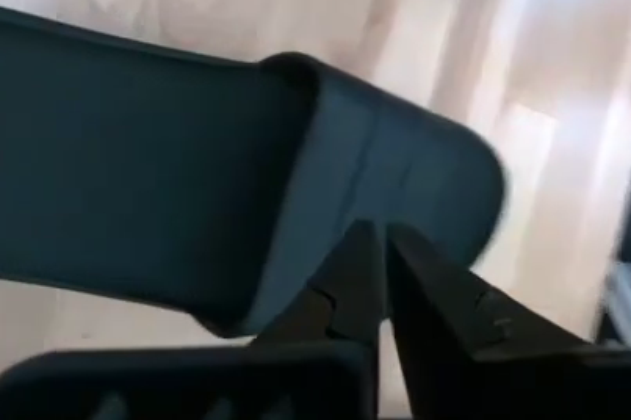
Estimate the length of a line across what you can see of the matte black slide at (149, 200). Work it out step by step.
Real span ≈ 9.4 cm
Edge pixels: (133, 300), (175, 51)
Span in pixels = √((175 - 133)² + (300 - 51)²) = 253 px
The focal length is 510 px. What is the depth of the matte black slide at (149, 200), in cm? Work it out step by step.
Distance = focal length · real span / span in pixels = 510 · 9.4 / 253 = 18.9 cm
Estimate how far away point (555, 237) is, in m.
0.320
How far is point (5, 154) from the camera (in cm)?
16.4
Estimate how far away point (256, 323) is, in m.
0.165
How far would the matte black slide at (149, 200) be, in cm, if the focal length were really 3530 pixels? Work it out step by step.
Distance = focal length · real span / span in pixels = 3530 · 9.4 / 253 = 131.2 cm
